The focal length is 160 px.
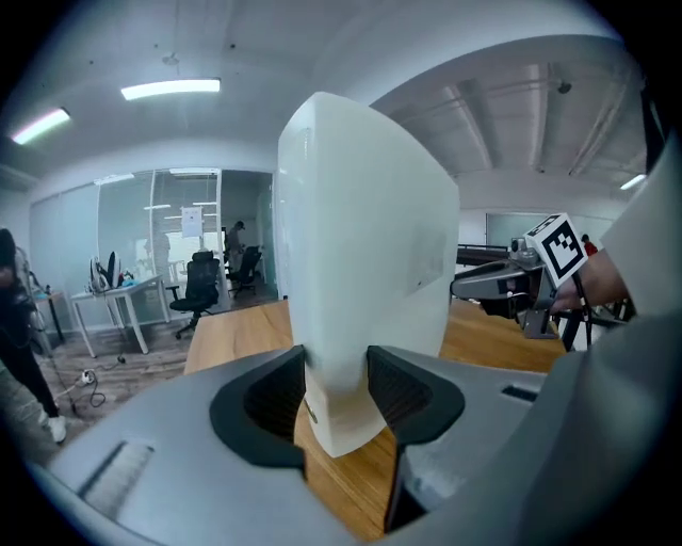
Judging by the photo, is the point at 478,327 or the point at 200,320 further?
the point at 200,320

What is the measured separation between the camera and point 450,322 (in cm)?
47.6

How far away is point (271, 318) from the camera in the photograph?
1.865 ft

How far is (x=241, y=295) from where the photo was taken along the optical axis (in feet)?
10.38

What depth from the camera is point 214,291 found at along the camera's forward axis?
1.75 metres

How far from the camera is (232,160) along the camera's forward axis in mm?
2045

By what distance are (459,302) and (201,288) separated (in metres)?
2.62

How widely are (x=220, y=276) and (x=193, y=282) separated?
0.51 metres

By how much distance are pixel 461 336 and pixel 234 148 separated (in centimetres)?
344.6

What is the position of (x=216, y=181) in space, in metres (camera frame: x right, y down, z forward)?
(-1.911, -1.389, 1.981)

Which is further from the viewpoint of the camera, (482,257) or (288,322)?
(482,257)

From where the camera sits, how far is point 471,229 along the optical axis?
5.20 meters

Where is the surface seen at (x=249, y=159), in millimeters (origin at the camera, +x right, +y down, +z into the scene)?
(-1497, -1873, 2199)

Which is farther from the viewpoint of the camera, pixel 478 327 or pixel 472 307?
pixel 472 307

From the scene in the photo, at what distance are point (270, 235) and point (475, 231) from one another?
7080mm

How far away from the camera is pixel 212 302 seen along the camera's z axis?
5.500 feet

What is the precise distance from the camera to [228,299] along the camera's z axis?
238.3 cm

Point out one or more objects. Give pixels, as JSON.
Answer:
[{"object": "slab", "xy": [362, 245]}]
